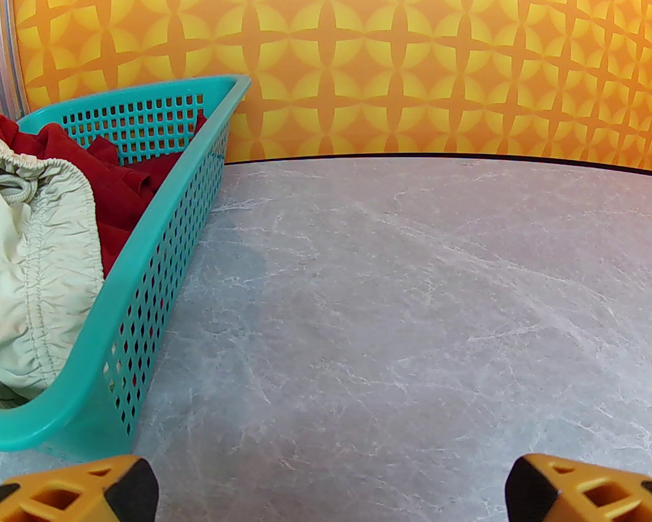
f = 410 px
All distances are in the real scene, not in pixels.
* **line length the spot at column 394, row 92 to the spot at column 296, row 129:** 0.114 metres
* **larger camera distance the spot at column 184, row 305 or the spot at column 394, row 92:** the spot at column 394, row 92
* **lens-to-spot at column 624, row 139 distance:** 0.482 metres
* **the spot at column 153, row 424 camera depth:** 0.194 metres
